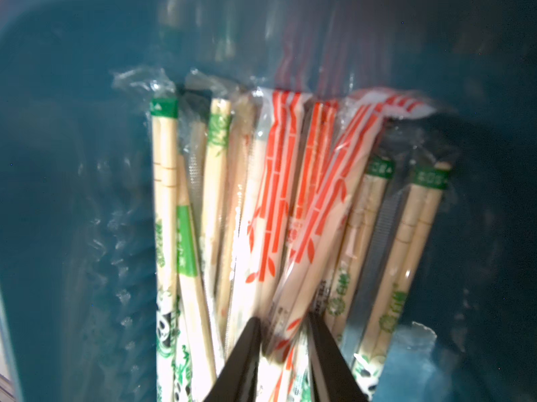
<question>In the wrist cam, what up/down offset separates the end effector's pointing axis from the box seen at [63, 175]?</question>
<answer>Up 6.0 cm.</answer>
<question>What lateral offset separates the box seen at [63, 175] from the gripper's fingertips?</question>
<answer>Left 7.9 cm.</answer>
<question>What's the z-distance of the box seen at [63, 175] from the camera?</question>
<answer>7.9 cm.</answer>
